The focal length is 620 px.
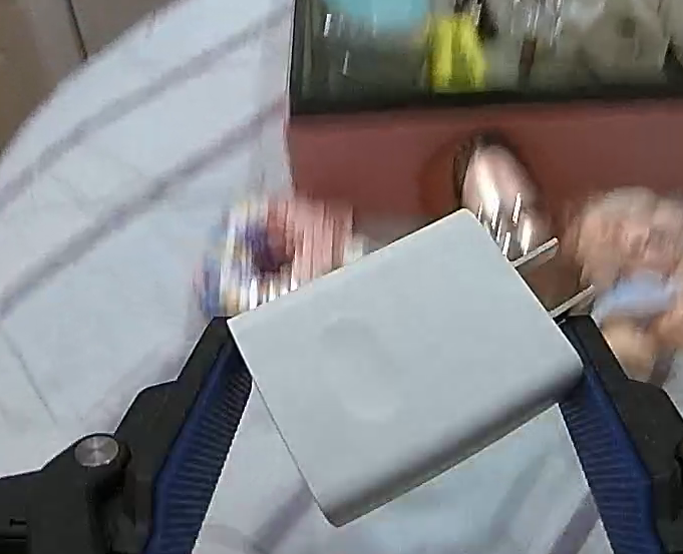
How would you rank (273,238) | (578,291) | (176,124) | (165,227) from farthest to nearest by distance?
(176,124), (165,227), (273,238), (578,291)

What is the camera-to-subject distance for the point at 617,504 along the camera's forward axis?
0.257 feet

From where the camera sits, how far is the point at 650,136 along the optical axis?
211mm

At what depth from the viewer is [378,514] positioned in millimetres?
166

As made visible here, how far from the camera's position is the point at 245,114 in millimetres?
278

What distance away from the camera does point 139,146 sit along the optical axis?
0.266m

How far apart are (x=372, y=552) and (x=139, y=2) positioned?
116.5 cm

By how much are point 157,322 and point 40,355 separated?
4.6 cm

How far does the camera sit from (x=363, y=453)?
9.2 centimetres

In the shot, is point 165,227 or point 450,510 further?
point 165,227

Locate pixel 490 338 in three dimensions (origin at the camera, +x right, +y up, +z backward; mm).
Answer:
(24, -10, -98)

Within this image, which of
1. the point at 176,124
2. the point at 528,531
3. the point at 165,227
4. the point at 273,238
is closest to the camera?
the point at 528,531

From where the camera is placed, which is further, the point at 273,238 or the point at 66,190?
the point at 66,190

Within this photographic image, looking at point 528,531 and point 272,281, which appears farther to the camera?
point 272,281

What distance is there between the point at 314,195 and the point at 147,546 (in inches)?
6.77

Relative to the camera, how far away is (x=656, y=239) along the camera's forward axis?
0.603 ft

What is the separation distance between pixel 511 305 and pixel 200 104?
0.226m

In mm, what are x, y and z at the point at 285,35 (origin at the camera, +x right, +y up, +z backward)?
(-33, 132, -321)

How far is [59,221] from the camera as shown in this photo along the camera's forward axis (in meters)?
0.240

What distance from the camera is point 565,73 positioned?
28.5 centimetres

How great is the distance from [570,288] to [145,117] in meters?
0.207

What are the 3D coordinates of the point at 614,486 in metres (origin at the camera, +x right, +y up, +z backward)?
(0.038, -0.032, -0.081)

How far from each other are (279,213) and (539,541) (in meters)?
0.134
